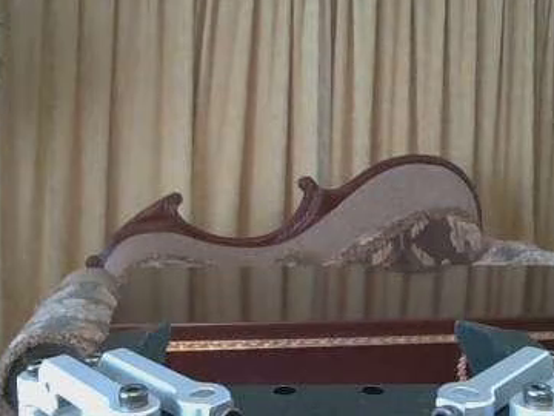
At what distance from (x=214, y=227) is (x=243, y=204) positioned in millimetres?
190

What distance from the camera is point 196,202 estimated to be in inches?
120.85

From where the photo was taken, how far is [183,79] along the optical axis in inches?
117.10

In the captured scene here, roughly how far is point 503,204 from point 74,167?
231.7cm

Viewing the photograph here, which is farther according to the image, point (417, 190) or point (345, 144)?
point (345, 144)

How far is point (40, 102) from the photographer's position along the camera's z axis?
9.453 ft

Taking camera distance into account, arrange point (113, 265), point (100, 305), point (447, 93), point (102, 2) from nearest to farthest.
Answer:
1. point (100, 305)
2. point (113, 265)
3. point (102, 2)
4. point (447, 93)

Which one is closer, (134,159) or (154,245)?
(154,245)

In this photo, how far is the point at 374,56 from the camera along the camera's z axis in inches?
125.63

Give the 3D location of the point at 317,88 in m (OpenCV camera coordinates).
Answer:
(0.208, -0.611, 3.088)

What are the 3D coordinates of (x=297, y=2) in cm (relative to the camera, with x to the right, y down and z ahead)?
(10.6, -105.2, 307.3)

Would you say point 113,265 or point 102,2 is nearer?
point 113,265

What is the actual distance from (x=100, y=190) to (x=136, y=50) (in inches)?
27.81

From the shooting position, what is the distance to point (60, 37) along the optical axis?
113.11 inches

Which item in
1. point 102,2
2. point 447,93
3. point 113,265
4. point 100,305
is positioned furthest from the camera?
point 447,93

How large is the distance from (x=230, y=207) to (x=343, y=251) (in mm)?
836

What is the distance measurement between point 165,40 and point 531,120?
201.5 centimetres

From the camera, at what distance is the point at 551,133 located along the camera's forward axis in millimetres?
3437

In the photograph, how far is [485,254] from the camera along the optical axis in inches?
95.20

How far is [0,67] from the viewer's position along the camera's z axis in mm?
2829

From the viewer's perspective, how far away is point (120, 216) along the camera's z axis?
3013mm

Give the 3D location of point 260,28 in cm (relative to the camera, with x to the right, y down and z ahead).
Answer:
(-8.2, -90.7, 304.4)

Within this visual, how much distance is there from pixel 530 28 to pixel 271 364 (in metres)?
3.010
